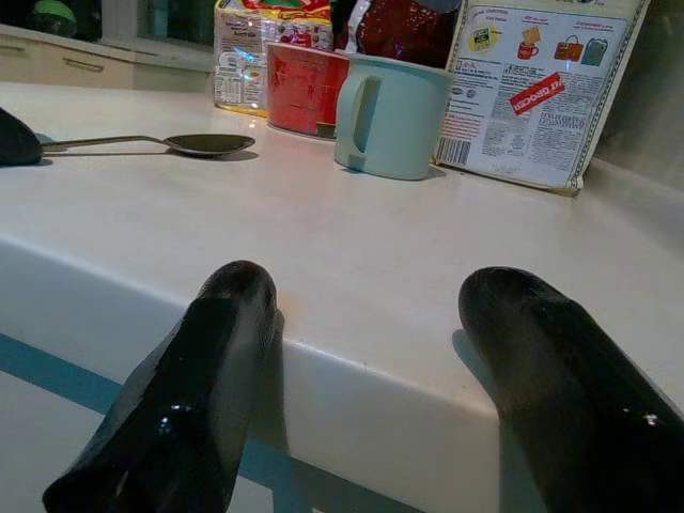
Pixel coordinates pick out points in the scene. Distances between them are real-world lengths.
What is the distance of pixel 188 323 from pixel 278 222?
0.366 feet

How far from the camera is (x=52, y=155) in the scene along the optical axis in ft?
0.703

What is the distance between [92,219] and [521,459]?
14.8cm

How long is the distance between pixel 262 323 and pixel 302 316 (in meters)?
0.021

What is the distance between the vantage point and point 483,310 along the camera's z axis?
9.8 cm

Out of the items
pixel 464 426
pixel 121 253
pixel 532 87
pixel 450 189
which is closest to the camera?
pixel 464 426

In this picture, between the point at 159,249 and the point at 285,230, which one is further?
the point at 285,230

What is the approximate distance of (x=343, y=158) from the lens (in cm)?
33.4

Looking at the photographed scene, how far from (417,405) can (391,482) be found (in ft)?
0.076

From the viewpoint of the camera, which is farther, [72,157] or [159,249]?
[72,157]

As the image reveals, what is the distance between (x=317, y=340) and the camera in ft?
0.347

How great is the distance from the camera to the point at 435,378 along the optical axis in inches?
3.93

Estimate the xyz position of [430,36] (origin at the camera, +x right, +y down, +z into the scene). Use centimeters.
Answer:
(9.9, -23.5, 47.2)

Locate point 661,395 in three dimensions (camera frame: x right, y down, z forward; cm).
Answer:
(4.6, 2.1, 6.1)

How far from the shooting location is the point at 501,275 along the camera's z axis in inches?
3.77

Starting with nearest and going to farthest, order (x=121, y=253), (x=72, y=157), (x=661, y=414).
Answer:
1. (x=661, y=414)
2. (x=121, y=253)
3. (x=72, y=157)

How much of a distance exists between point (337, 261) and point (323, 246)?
0.014m

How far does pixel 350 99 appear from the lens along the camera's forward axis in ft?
0.979

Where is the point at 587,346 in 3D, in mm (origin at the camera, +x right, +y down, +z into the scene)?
(39, 15, 67)

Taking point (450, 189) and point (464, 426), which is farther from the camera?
point (450, 189)

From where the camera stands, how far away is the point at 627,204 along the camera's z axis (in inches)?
13.41

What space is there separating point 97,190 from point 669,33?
466 mm

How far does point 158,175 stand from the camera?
0.216 meters
